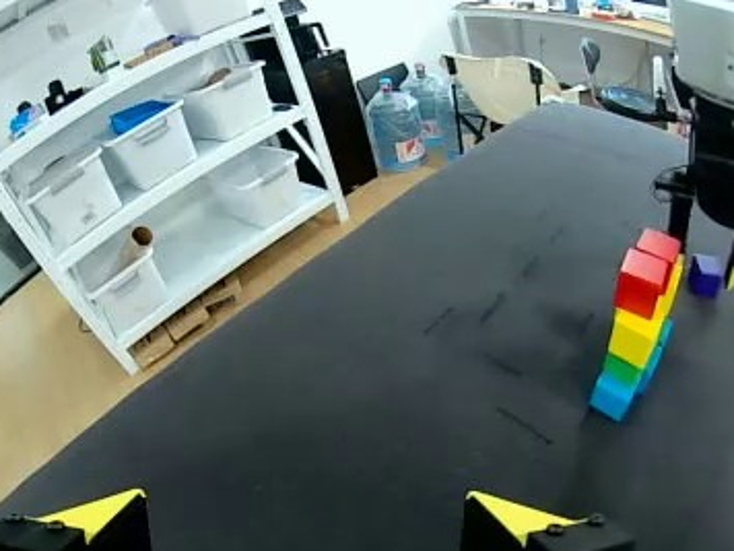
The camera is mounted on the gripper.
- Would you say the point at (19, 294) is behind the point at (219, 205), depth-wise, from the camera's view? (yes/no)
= Yes
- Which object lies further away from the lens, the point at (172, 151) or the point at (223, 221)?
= point at (223, 221)
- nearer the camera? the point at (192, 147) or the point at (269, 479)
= point at (269, 479)
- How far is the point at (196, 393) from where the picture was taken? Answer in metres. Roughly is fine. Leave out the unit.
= 0.4
